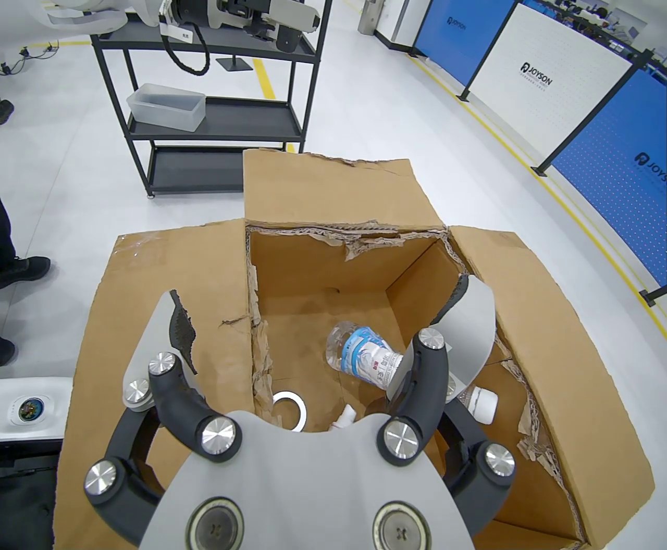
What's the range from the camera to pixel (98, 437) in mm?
I'd say 150 millimetres.
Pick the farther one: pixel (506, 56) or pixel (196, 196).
Pixel (506, 56) is further away.
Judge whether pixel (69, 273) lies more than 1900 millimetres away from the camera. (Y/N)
N
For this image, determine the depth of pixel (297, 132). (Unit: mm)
Estimated at 1247 millimetres.
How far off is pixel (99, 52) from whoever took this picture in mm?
About 715 millimetres from the camera.
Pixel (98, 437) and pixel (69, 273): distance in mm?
About 1184 millimetres, straight-line.
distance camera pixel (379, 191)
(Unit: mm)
Looks like 310 millimetres.
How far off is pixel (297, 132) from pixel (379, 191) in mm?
About 1118 millimetres apart.
